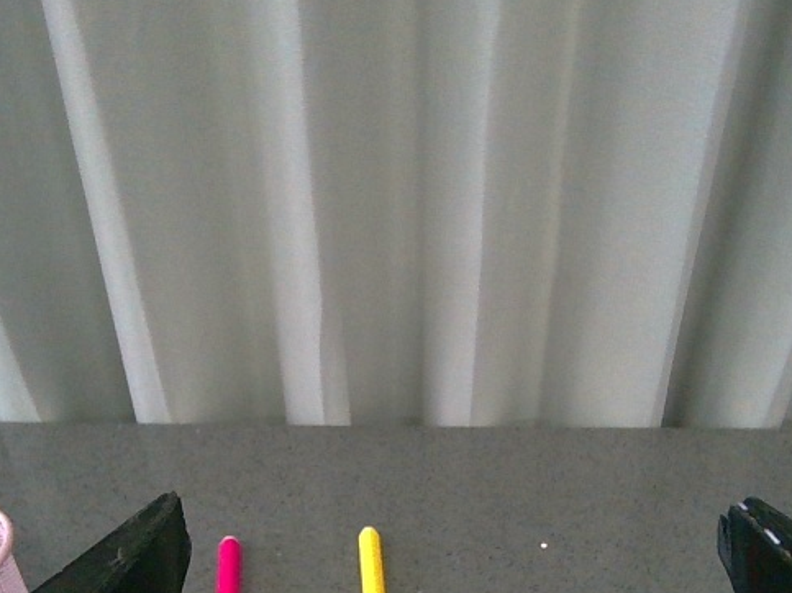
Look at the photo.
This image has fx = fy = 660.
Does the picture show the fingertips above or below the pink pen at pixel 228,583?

above

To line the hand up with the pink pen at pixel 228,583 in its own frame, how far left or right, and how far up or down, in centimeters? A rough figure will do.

12 cm left and 29 cm down

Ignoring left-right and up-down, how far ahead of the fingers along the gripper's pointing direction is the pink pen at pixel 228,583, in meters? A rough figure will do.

0.24 m

